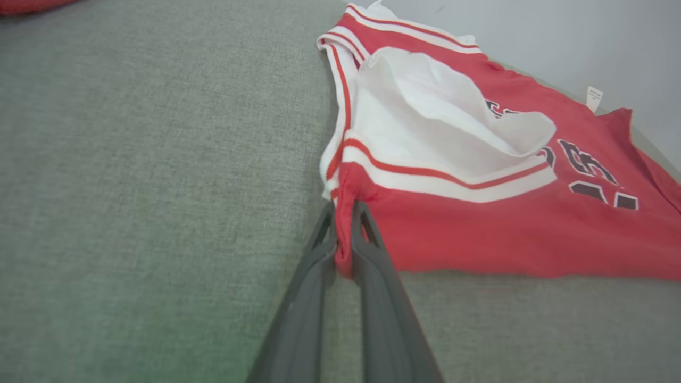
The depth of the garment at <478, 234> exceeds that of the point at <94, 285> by 54mm.
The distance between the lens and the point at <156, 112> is 127mm.
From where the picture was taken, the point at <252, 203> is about 121mm away.
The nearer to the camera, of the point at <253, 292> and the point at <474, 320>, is the point at <253, 292>.
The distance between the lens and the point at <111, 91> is 125mm.
